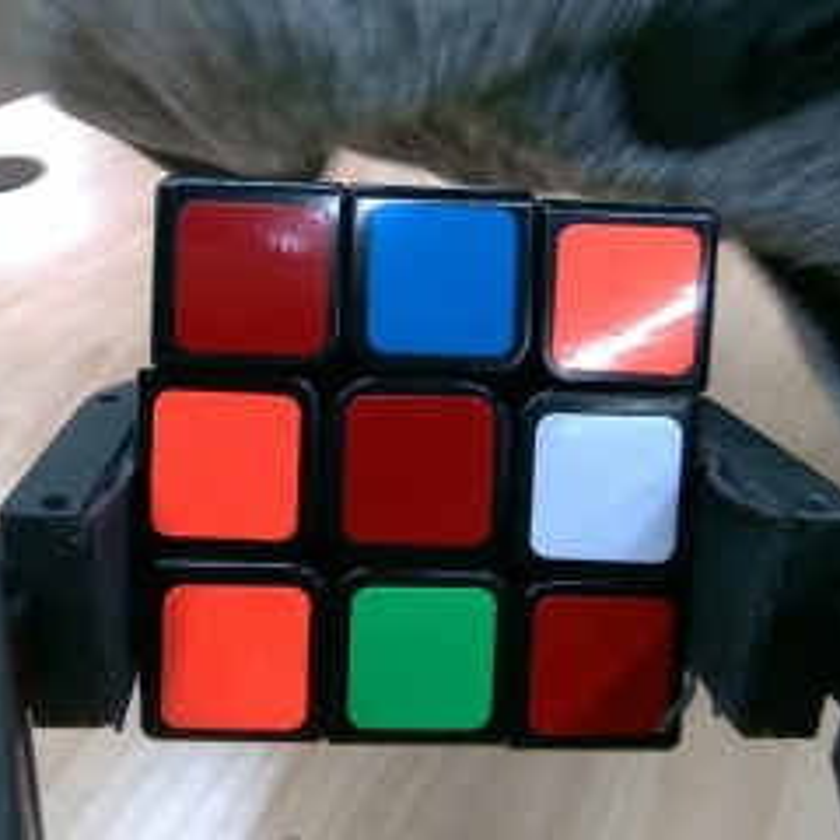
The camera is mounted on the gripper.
For the multicoloured plastic puzzle cube, the width is 6 cm.
